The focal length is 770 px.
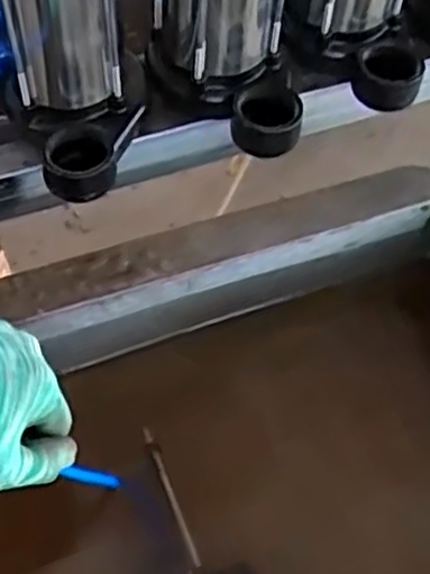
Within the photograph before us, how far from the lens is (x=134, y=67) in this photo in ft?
2.126

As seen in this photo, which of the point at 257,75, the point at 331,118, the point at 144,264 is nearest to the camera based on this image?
the point at 144,264

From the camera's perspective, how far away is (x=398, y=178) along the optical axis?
642mm

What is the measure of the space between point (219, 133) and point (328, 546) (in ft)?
1.139

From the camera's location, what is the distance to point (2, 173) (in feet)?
2.003

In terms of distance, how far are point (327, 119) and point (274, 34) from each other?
0.118 m

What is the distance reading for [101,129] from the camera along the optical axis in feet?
1.992

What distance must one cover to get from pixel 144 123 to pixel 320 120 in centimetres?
18.3

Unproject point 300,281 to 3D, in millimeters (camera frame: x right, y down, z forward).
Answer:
(71, -5, 657)

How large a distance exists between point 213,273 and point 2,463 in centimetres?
22.8

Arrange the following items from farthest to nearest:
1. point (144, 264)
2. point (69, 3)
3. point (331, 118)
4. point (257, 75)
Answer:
point (331, 118)
point (257, 75)
point (144, 264)
point (69, 3)

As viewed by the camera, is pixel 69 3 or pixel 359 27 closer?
pixel 69 3

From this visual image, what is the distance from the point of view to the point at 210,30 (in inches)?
23.40

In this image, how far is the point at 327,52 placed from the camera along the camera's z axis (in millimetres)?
671

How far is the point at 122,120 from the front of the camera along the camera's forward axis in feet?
2.024

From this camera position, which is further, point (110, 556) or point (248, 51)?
point (248, 51)

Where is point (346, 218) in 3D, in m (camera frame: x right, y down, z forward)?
(0.104, -0.055, 0.620)

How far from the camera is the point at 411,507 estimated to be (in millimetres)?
630

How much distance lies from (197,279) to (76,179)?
0.119 metres

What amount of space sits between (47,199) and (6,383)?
25.4 cm

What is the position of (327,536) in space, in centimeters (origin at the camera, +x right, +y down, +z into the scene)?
(8.6, 19.2, 62.9)

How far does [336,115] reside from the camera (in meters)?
0.717

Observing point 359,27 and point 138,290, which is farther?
point 359,27
